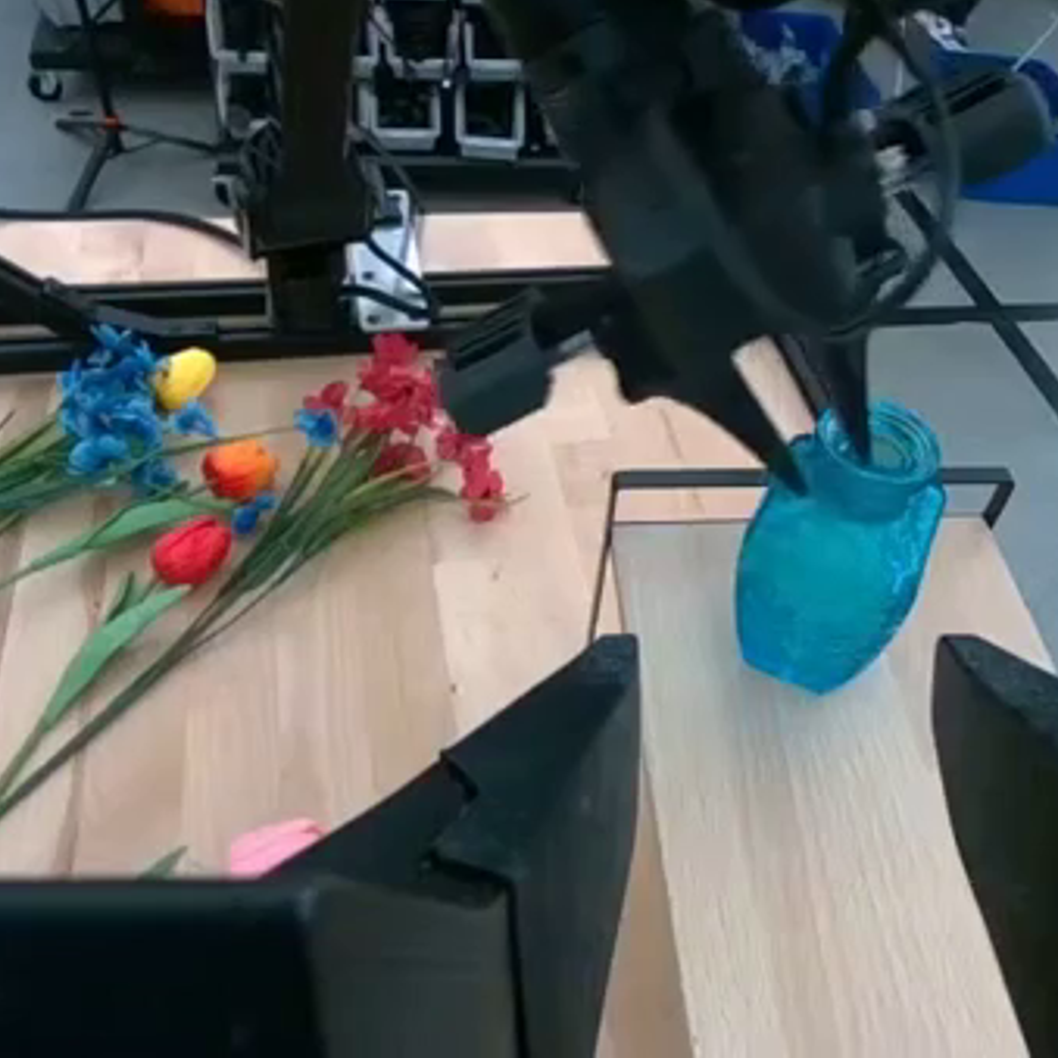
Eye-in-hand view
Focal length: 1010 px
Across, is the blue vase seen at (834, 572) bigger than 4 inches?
no
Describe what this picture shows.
A black robotic gripper holds a blue glass vase by its rim, with colourful artificial flowers lying on a wooden tabletop to the left.
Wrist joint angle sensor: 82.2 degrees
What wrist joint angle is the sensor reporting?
82.2 degrees
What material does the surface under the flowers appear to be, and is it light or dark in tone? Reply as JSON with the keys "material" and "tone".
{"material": "wood", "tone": "light"}
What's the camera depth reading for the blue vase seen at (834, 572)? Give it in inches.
14.7 inches
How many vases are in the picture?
Just one
